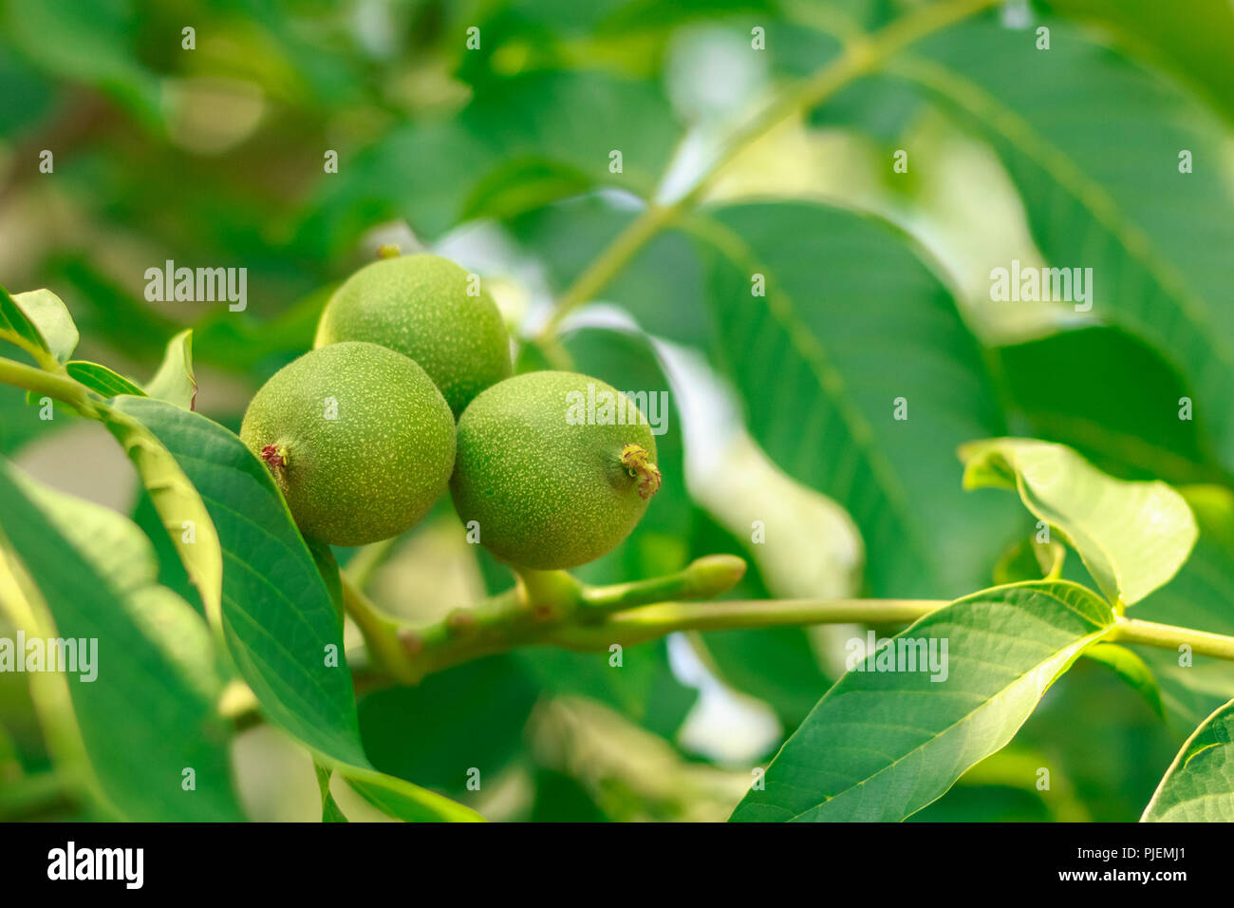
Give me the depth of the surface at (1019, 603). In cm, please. It's 32.6 cm away.
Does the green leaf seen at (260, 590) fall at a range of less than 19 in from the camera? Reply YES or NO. YES
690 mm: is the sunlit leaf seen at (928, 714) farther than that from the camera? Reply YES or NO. NO
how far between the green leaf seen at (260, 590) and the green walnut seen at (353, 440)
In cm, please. Around 4.7 cm.
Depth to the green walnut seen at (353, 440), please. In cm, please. I'd say 33.0 cm.
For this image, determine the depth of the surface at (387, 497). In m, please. About 0.334 m from the camera.
